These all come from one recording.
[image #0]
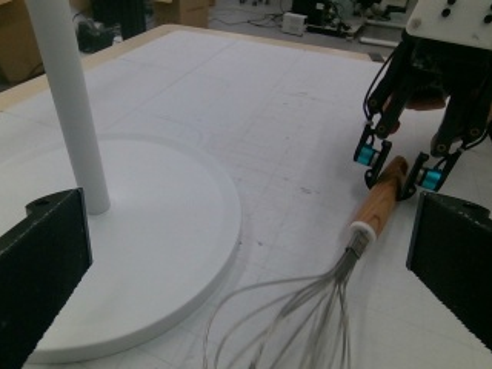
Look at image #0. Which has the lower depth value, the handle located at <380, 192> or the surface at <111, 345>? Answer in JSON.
{"estimate": "surface at <111, 345>"}

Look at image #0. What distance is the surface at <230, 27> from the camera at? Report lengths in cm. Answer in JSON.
{"estimate_cm": 297.5}

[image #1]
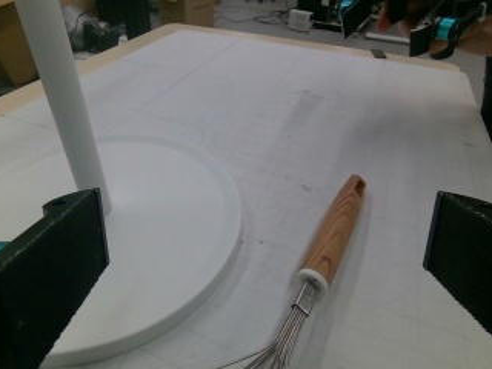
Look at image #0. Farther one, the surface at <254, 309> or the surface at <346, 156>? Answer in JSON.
{"estimate": "surface at <346, 156>"}

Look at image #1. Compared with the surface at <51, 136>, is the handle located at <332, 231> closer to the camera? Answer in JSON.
{"estimate": true}

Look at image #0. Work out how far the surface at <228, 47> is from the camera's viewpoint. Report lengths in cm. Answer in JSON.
{"estimate_cm": 58.8}

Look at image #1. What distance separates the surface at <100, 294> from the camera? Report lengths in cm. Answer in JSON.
{"estimate_cm": 18.3}

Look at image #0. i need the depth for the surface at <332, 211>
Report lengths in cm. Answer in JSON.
{"estimate_cm": 27.1}

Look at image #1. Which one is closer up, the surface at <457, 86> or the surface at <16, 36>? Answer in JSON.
{"estimate": "surface at <457, 86>"}

